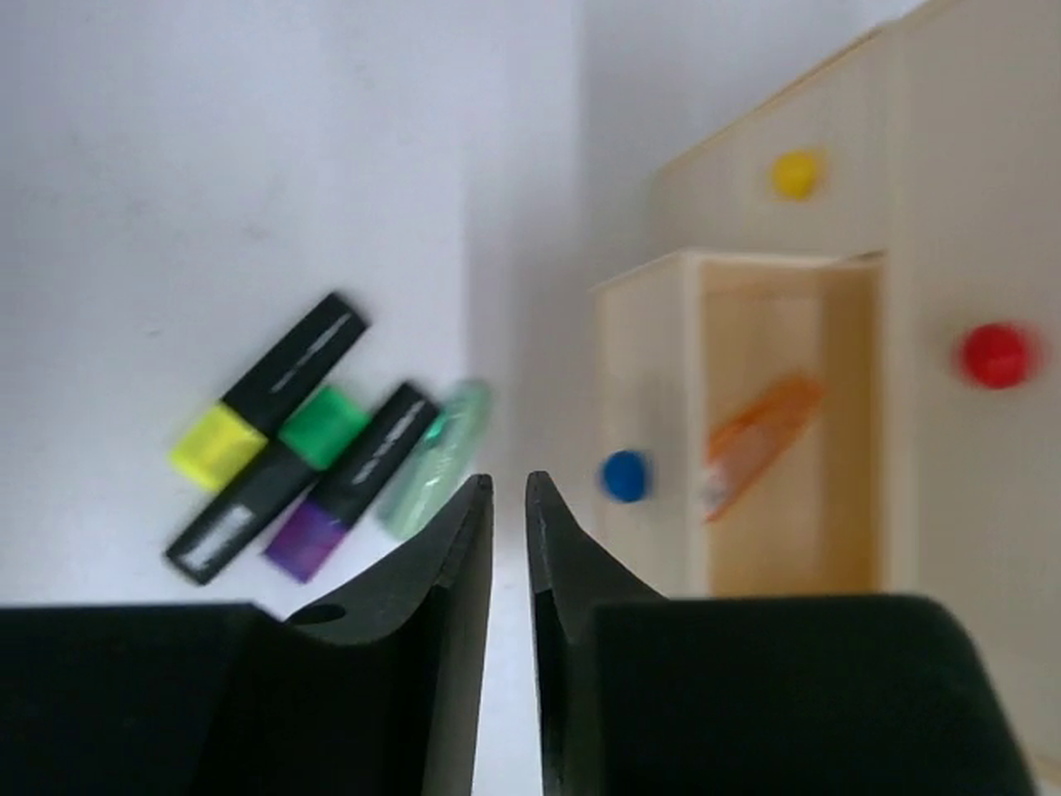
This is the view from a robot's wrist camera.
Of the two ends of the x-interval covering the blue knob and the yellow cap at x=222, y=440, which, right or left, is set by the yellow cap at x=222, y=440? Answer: left
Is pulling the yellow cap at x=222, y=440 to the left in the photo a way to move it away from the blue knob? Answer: yes
